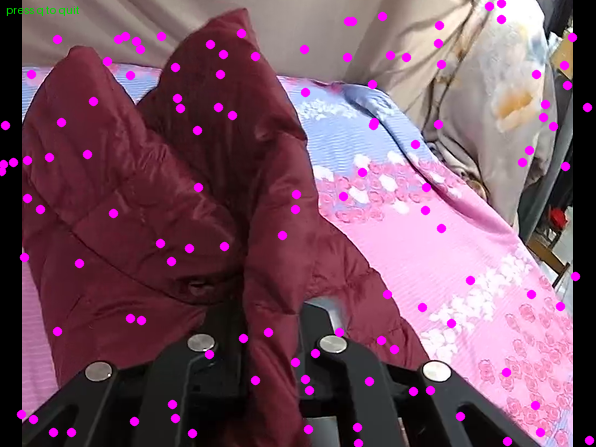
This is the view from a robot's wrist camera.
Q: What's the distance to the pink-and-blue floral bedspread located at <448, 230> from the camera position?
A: 583 millimetres or so.
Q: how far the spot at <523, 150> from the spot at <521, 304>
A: ~339 millimetres
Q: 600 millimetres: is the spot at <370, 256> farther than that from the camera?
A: nope
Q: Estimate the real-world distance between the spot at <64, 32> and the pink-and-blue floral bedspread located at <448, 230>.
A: Straight line: 773 millimetres.
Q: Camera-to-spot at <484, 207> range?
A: Roughly 634 millimetres.
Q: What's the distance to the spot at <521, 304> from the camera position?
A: Somewhere near 494 millimetres.
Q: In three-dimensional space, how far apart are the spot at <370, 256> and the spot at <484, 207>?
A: approx 353 millimetres
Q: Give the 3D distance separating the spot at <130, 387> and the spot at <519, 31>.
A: Around 894 millimetres.
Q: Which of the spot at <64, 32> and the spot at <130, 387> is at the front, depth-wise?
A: The spot at <130, 387> is in front.
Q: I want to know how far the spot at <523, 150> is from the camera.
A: Estimated at 613 millimetres.
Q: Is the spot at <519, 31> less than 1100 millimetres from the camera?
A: yep
